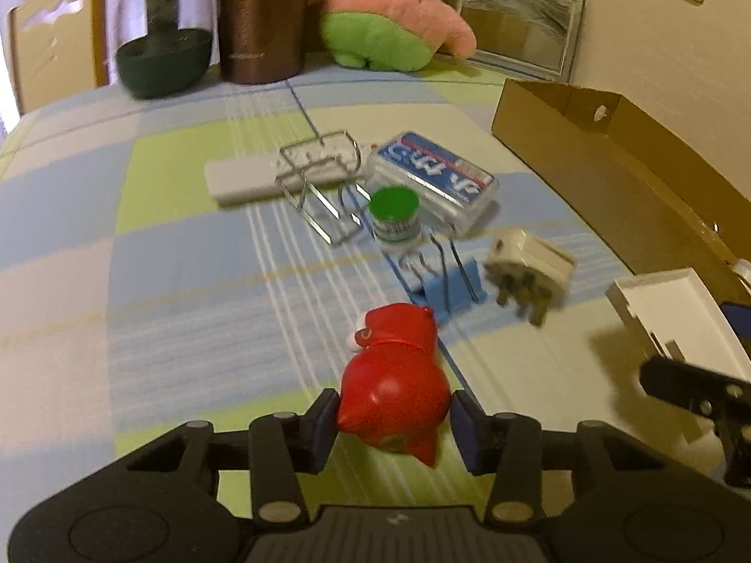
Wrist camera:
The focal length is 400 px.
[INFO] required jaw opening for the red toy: 40 millimeters
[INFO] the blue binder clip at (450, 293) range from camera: 218 millimeters
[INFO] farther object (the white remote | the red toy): The white remote
